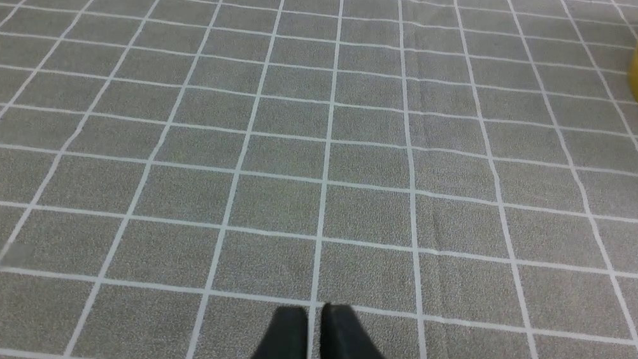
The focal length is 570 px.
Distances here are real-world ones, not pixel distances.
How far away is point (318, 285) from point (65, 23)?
0.292 m

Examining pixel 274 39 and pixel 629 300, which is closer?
pixel 629 300

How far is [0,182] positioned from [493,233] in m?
0.261

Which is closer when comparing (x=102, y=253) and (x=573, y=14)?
(x=102, y=253)

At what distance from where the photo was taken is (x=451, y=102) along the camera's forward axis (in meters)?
0.397

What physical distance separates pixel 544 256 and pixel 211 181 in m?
0.179

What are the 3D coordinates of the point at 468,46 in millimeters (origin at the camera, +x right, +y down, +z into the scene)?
(115, -102, 456)

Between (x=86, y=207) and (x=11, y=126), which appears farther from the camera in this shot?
(x=11, y=126)

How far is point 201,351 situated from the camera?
23.9 cm

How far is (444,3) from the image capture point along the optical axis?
508 millimetres

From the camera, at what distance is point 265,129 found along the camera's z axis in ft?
1.159

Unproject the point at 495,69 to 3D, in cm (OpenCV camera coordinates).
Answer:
(12.9, -8.1, 43.5)

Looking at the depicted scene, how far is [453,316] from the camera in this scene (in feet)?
0.874

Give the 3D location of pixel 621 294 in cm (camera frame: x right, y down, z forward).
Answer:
(14.6, 5.6, 28.6)

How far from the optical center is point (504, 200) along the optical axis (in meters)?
0.328

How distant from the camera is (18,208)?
0.936 feet

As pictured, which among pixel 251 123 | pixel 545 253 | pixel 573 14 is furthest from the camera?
pixel 573 14

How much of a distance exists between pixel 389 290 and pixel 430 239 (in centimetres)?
4.2

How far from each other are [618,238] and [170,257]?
234 mm

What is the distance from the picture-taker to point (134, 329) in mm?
243

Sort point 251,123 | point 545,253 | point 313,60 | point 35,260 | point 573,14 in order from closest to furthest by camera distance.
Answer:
1. point 35,260
2. point 545,253
3. point 251,123
4. point 313,60
5. point 573,14

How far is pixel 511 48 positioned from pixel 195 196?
28.6cm

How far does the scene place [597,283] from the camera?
290mm
